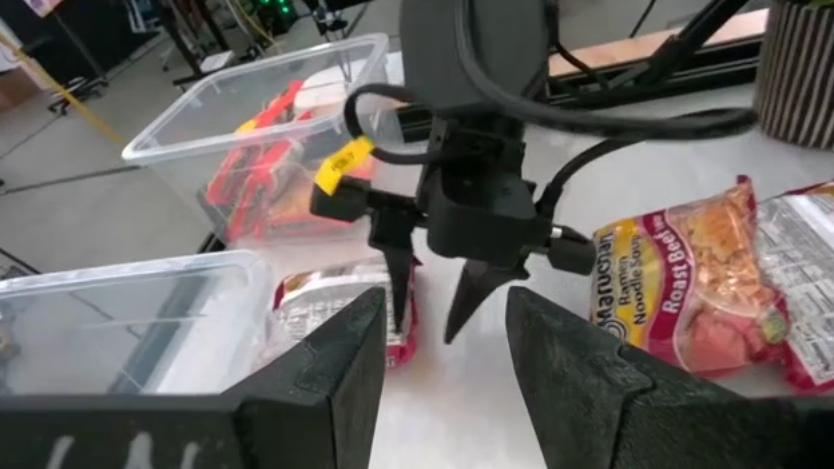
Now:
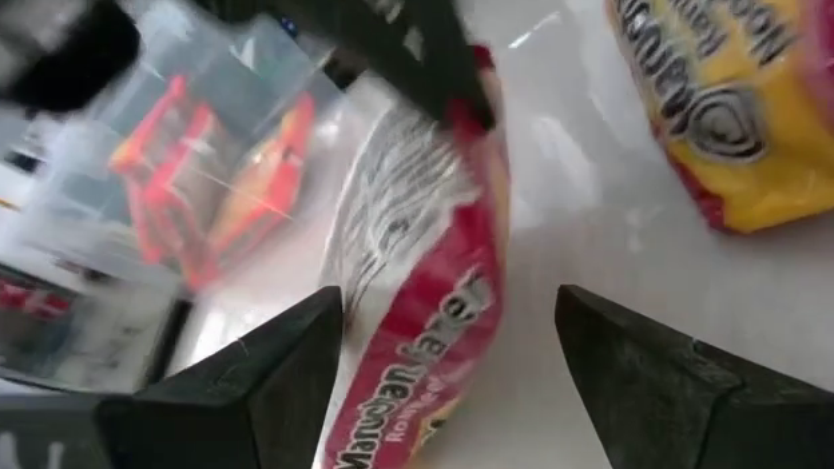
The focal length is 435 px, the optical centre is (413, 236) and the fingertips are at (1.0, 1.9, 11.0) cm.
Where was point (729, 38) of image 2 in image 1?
[630, 304]
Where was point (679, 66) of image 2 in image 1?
[610, 299]
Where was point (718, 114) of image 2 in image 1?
[615, 330]
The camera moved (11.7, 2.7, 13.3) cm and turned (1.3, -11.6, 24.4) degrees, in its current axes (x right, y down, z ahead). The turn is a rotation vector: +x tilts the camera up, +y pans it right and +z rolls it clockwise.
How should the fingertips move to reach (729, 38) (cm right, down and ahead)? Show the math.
Match in image 1: (630, 304)
Lens distortion: small
Without the rotation = (630, 304) rotated by (-1.3, 11.6, -24.4) degrees = (765, 194)
Shift in y = 194 − 38 = 156 px
Pixels from centre = 194 − 236 = -42 px
Depth = (focal length × move down − pixels from centre × move ahead) / shift = (435 × 2.7 − (-42) × 13.3) / 156 = (1174.5 − (-558.6)) / 156 = 1733.1 / 156 = 11.1 cm
Right of the camera ≈ 8.2 cm
Down from the camera ≈ -5.2 cm
From the fingertips = (right, down, depth) − fingertips = (8.2, -5.2, 11.1) − (1.0, 1.9, 11.0) = (7.2, -7.1, 0.1) cm
Between the fingers? no
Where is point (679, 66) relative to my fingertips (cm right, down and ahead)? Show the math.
Match in image 1: (610, 299)
Lens distortion: small
Without the rotation = (610, 299) rotated by (-1.3, 11.6, -24.4) degrees = (739, 199)
Shift in y = 199 − 66 = 133 px
Pixels from centre = 199 − 236 = -37 px
Depth = (focal length × move down − pixels from centre × move ahead) / shift = (435 × 2.7 − (-37) × 13.3) / 133 = (1174.5 − (-492.1)) / 133 = 1666.6 / 133 = 12.5 cm
Right of the camera ≈ 7.8 cm
Down from the camera ≈ -5.0 cm
From the fingertips = (right, down, depth) − fingertips = (7.8, -5.0, 12.5) − (1.0, 1.9, 11.0) = (6.8, -6.9, 1.5) cm
Between the fingers? no
